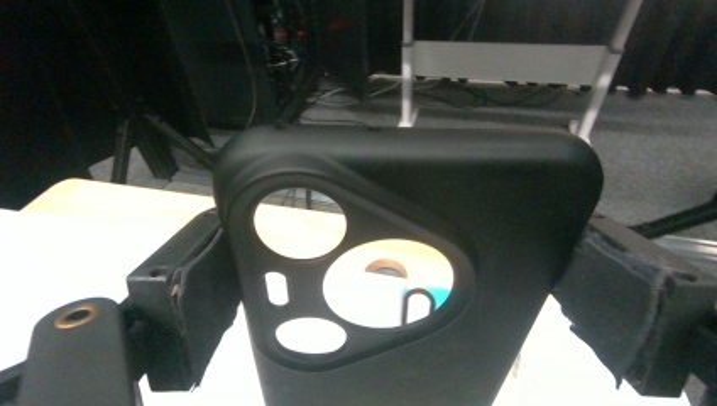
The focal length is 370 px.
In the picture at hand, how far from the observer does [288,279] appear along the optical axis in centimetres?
8.1

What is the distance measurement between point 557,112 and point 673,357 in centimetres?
196.3

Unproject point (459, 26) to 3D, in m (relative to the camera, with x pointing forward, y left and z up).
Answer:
(1.668, -0.462, 0.803)

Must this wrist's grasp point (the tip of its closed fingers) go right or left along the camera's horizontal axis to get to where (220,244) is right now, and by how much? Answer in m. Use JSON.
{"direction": "left", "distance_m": 0.039}

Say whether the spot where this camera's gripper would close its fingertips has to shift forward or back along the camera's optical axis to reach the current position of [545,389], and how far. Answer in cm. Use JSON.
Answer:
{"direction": "forward", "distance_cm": 18.9}

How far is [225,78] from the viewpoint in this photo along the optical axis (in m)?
1.421

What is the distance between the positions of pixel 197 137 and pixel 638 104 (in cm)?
204.8

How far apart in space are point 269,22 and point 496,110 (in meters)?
1.158

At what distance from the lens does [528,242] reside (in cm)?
7.7

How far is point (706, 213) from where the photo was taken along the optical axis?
1.009 m

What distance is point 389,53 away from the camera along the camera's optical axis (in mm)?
2059

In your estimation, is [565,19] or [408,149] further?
[565,19]

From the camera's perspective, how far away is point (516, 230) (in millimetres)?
76

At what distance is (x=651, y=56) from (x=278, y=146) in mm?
2210

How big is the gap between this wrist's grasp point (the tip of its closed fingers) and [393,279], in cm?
27.9

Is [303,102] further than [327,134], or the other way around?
[303,102]

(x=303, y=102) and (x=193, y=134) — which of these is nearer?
(x=193, y=134)

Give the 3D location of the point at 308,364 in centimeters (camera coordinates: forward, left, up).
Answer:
(9.2, 1.2, -4.1)

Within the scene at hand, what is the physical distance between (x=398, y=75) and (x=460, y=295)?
2.191 meters

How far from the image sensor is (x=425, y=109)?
1.865 metres

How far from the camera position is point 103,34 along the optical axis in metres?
1.216

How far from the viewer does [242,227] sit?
0.074 m

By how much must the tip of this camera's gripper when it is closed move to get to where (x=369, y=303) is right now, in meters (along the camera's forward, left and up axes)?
(0.249, -0.003, -0.093)

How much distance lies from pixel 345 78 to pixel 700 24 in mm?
1547

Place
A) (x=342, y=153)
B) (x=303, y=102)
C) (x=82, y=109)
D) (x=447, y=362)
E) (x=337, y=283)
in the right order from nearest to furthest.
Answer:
(x=342, y=153), (x=447, y=362), (x=337, y=283), (x=82, y=109), (x=303, y=102)

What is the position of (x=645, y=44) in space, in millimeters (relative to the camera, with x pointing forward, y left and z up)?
(1667, -1312, 720)

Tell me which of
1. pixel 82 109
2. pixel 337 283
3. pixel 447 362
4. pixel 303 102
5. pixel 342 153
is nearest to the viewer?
pixel 342 153
